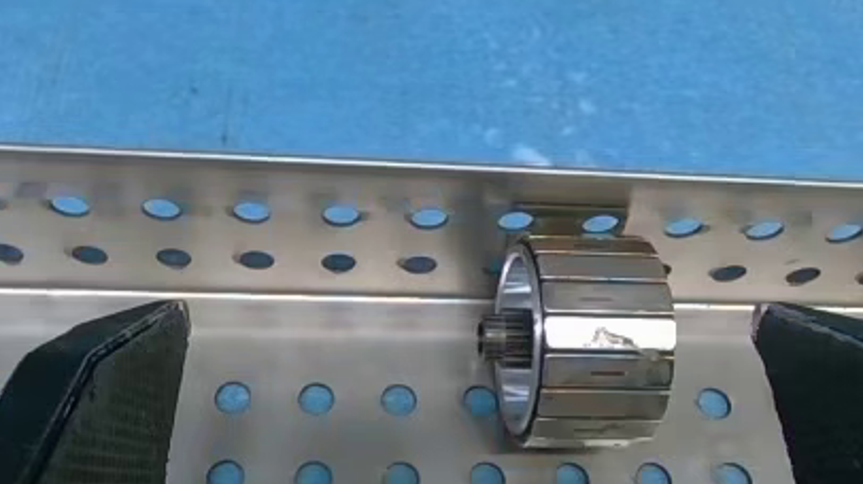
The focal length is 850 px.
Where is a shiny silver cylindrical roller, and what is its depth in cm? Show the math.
Position in the image: (579, 336)
Endpoints: (577, 236), (577, 446)
Size in the image = 446 − 236 = 210 px
Actual size ≈ 3.3 cm
Distance = focal length × actual size ÷ size in the image = 850 × 3.3 ÷ 210 = 13.4 cm
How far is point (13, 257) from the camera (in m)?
0.144
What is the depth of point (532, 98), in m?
0.188
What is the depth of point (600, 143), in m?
0.183
